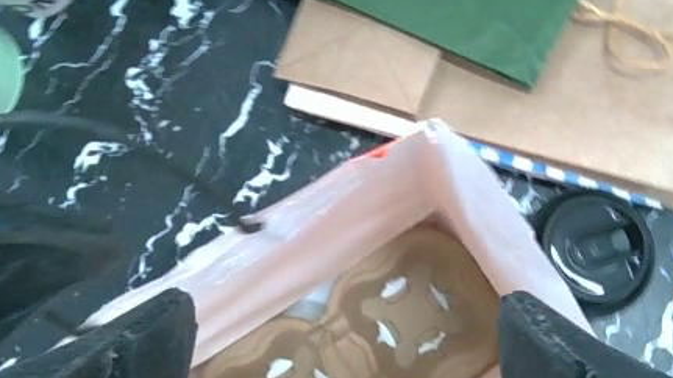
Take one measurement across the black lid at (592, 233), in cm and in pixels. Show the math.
True span ~ 7.9 cm
Endpoints: (565, 194), (636, 295)
Span in the image = sqrt((636 - 565)**2 + (295 - 194)**2) = 123 px
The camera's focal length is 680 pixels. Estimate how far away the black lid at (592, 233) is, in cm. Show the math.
Distance = focal length * true span / span in the image = 680 * 7.9 / 123 = 43.7 cm
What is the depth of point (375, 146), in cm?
51.9
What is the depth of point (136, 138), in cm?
54.0
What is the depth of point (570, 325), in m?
0.12
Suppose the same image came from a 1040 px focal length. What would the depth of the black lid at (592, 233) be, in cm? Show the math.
Distance = focal length * true span / span in the image = 1040 * 7.9 / 123 = 66.8 cm
